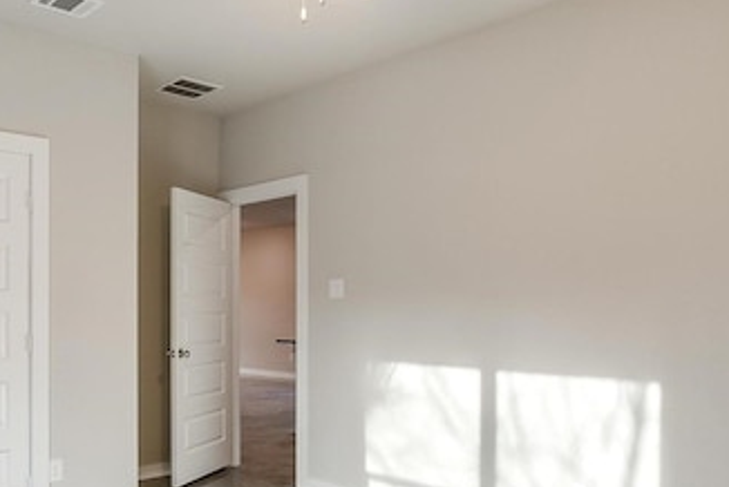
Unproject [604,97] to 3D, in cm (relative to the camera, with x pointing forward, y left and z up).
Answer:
(362, -114, 69)

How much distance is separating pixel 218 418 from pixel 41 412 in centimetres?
177

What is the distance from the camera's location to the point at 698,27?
336cm

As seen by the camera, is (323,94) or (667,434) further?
(323,94)

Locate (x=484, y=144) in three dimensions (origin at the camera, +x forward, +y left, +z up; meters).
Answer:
(4.04, -0.64, 0.54)

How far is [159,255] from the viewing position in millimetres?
5090

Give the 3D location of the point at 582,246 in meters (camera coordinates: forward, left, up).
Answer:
(3.62, -1.06, -0.03)

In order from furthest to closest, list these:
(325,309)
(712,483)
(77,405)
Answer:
(325,309) → (77,405) → (712,483)

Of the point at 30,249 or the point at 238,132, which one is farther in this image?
the point at 238,132

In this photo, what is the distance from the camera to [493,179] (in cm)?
399

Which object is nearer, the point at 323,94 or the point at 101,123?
the point at 101,123

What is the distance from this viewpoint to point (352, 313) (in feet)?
15.0

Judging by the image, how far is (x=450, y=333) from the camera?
13.3ft

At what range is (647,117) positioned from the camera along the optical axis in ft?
11.4

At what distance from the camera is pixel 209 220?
16.9 feet

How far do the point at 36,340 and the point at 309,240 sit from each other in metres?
1.99

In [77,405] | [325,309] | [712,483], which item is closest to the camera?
[712,483]

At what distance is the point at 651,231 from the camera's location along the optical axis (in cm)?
340

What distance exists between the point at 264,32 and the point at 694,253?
2473mm

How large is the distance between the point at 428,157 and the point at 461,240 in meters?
0.56

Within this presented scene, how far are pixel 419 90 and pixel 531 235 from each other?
3.88 feet

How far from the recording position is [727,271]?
10.4 ft

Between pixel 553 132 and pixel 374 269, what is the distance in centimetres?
135
